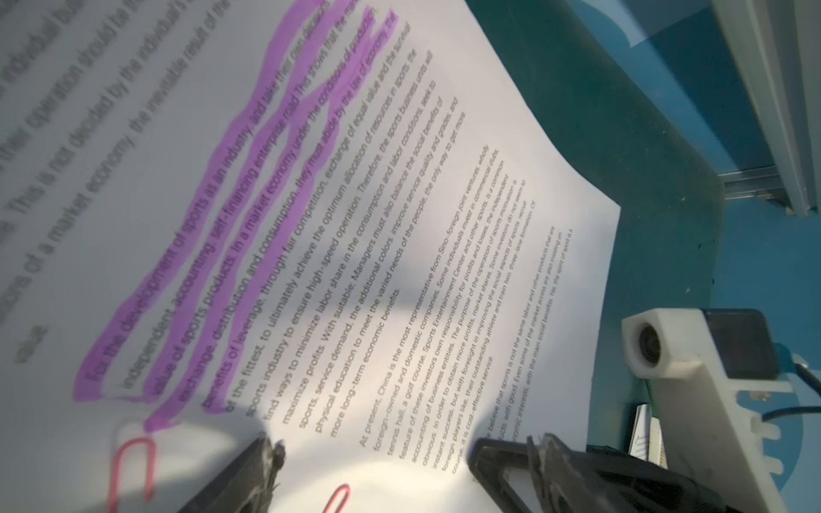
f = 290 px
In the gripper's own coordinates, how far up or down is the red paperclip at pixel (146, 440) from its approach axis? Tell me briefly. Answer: About 14 millimeters up.
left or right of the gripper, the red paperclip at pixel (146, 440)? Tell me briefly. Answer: Confirmed: left.
